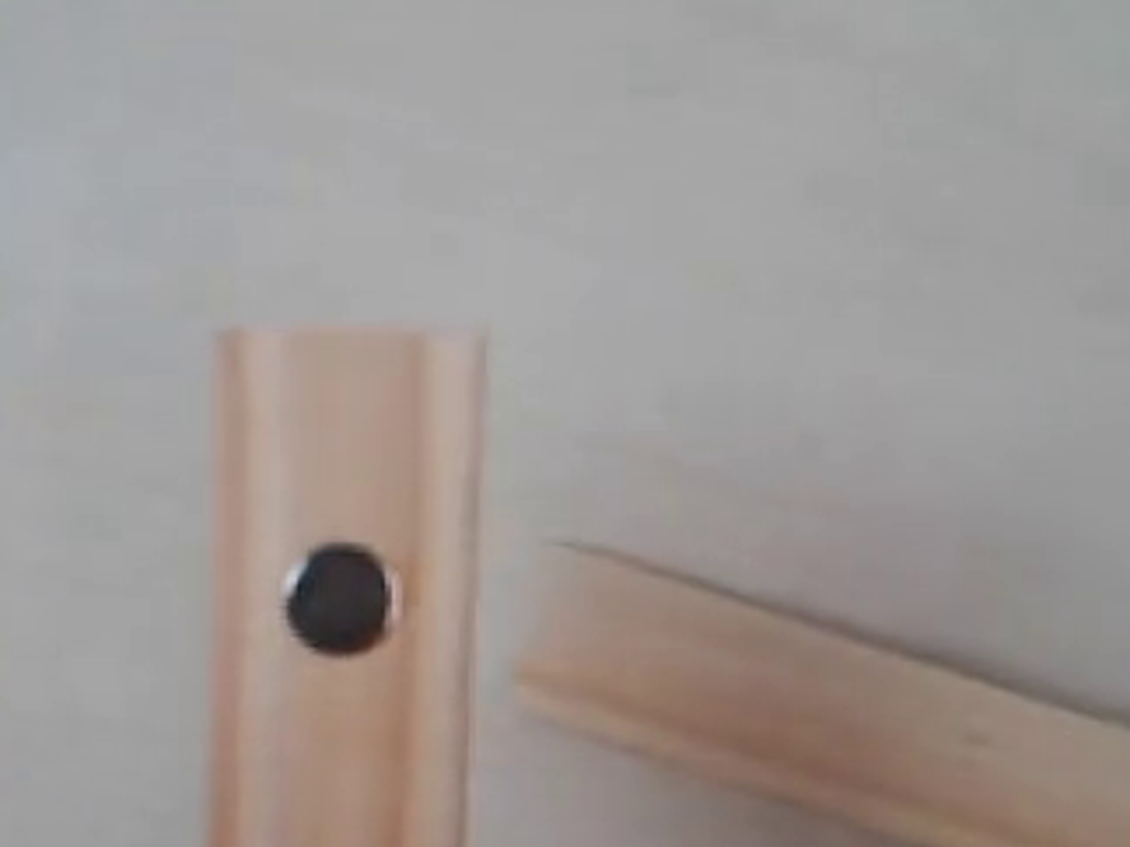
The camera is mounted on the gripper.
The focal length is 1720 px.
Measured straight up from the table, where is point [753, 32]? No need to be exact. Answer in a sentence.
It's 0 inches up.
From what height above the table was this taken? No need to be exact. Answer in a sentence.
The camera is at 7 inches.
